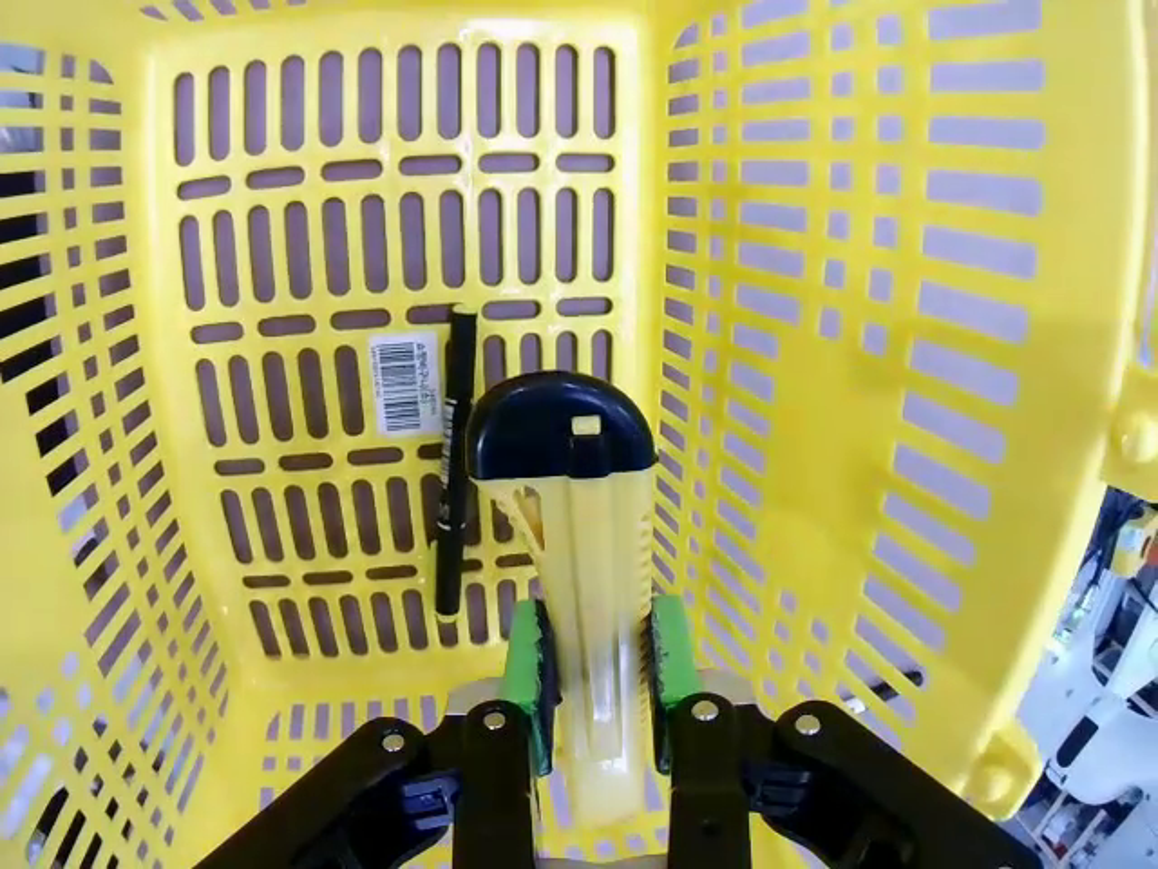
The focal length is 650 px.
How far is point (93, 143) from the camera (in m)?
0.15
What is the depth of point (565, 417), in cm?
11.5
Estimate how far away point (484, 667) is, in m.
0.29
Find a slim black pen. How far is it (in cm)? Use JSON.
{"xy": [449, 462], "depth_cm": 24.6}
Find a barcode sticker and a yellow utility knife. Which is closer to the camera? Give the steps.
Barcode sticker: at (408, 381), depth: about 23.5 cm
Yellow utility knife: at (579, 545), depth: about 12.6 cm
Comparison: 12.6 < 23.5
Answer: yellow utility knife
